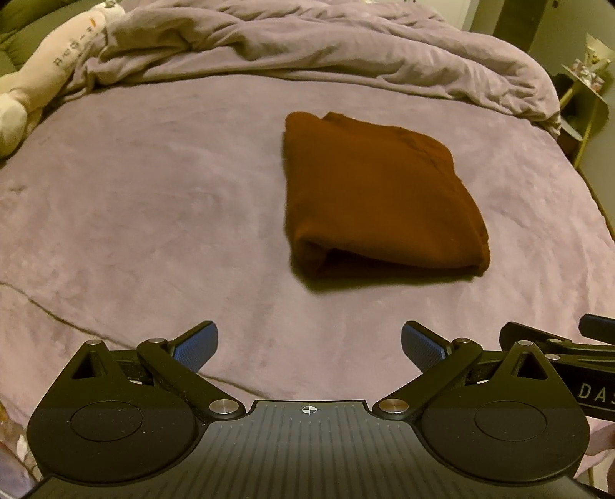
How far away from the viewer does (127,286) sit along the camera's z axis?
0.255 meters

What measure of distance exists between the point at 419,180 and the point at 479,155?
25.6 centimetres

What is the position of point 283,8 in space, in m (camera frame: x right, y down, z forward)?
(-0.071, -0.689, 0.580)

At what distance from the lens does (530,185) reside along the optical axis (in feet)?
1.352

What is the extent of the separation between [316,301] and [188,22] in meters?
0.665

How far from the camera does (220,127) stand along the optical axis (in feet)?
1.360

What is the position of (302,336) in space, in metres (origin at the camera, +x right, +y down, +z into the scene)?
(-0.005, 0.073, 0.248)

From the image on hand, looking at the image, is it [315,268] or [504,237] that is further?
[504,237]

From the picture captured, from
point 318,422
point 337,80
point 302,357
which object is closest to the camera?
point 318,422

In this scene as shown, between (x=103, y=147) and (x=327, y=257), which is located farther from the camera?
(x=103, y=147)

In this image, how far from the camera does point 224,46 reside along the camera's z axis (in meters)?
0.511

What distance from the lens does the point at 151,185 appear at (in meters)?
0.335

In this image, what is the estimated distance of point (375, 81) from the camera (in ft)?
1.757

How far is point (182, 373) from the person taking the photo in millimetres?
68

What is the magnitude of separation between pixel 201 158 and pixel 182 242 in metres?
0.144

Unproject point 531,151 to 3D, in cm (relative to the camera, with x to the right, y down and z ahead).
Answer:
(52.0, -23.9, 48.6)

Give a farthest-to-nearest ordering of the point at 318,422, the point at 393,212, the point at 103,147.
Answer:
1. the point at 103,147
2. the point at 393,212
3. the point at 318,422

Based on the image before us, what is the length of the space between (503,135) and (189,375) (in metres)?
0.708

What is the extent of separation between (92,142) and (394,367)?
582 mm

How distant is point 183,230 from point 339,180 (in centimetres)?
17.8

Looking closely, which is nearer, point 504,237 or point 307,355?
point 307,355

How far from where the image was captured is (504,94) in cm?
56.2

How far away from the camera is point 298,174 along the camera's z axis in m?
0.302
